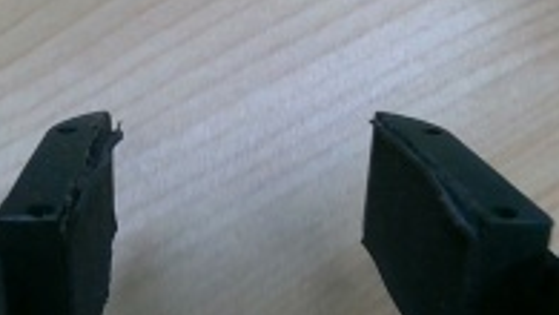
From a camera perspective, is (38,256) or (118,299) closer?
(38,256)

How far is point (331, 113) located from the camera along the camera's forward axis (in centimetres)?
13.6

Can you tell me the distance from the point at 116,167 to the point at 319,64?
0.166ft

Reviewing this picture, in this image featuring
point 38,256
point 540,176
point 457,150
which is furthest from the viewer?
point 540,176

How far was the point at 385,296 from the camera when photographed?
0.120m

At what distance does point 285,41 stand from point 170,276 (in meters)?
0.060

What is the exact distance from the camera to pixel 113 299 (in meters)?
0.113

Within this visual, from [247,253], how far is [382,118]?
40 mm

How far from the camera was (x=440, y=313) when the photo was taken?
0.080 metres

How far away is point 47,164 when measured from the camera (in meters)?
0.079

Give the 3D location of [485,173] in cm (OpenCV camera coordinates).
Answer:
(2.5, 0.2, 8.3)

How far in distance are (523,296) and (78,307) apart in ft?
0.167

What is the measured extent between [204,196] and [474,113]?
6.1 cm

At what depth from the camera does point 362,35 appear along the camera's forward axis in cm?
14.6

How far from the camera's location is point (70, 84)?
0.132 m

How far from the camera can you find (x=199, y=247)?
0.393ft

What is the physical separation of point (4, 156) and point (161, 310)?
1.82 inches

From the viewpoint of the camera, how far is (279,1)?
5.82 inches

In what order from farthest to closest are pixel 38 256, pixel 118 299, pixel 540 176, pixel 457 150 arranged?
pixel 540 176 → pixel 118 299 → pixel 457 150 → pixel 38 256

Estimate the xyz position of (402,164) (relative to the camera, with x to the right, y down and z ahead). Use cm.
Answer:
(1.6, 0.1, 8.8)

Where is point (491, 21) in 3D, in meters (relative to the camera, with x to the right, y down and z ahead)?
(0.048, -0.032, 0.152)

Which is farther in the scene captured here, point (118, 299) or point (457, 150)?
point (118, 299)

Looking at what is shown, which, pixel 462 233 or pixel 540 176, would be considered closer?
pixel 462 233
